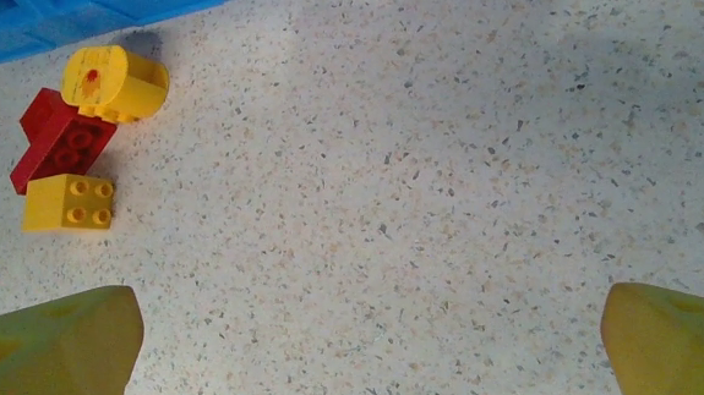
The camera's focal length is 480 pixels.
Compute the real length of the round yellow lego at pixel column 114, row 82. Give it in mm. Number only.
67
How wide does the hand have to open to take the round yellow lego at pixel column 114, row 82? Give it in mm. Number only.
44
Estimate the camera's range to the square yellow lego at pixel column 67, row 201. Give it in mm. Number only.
277
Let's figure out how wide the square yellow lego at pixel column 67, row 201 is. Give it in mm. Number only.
33
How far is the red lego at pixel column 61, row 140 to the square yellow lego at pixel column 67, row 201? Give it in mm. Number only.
45
